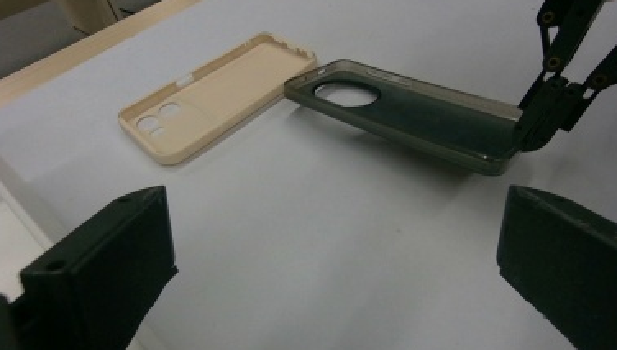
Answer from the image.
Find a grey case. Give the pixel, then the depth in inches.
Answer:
417,117, 9.7 inches
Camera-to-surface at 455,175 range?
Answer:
9.4 inches
